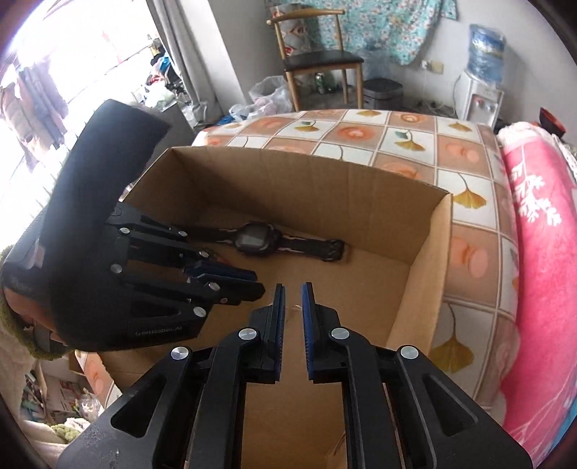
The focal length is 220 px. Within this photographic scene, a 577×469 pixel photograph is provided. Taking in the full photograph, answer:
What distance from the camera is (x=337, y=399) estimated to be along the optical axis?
0.511 ft

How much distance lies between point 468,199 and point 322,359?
0.918 ft

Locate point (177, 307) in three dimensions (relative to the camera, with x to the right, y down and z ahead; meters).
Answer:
(-0.062, 0.037, 0.101)

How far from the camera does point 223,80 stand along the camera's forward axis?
3.986 feet

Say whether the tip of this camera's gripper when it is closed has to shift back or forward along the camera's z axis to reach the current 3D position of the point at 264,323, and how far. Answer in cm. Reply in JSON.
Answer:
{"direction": "back", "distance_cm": 4.3}

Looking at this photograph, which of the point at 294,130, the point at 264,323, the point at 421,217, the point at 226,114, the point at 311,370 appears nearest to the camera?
the point at 311,370

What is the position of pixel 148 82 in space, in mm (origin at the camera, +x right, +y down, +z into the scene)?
(-1138, -1199, 1115)

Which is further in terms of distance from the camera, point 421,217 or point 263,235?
point 263,235

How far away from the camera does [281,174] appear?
190 millimetres

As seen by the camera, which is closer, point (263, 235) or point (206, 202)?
point (263, 235)

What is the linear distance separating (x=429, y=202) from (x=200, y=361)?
16.0 centimetres

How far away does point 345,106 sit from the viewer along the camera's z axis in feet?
4.127

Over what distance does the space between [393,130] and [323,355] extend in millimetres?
389

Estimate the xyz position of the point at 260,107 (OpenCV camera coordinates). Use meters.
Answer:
(-0.225, -0.841, 1.249)

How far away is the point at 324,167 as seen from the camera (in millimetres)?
160

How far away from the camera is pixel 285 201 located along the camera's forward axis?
221 millimetres

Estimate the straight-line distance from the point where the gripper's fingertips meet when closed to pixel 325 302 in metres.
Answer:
0.086

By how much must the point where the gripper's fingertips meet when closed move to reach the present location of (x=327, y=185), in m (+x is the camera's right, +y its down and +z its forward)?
(0.026, -0.078, 0.046)

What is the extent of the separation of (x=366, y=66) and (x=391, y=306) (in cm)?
158.8

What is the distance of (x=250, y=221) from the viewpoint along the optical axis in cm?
26.4

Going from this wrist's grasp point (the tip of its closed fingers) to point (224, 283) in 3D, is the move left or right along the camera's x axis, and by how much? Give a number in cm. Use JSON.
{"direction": "left", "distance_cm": 4.9}

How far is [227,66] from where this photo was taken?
1101 mm

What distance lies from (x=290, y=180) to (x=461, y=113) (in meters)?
1.610

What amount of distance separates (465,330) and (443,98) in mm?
1701

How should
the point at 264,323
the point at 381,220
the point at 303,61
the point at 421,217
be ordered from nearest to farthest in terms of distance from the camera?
1. the point at 264,323
2. the point at 421,217
3. the point at 381,220
4. the point at 303,61

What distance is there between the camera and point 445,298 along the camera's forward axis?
0.574ft

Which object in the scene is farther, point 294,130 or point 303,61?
point 303,61
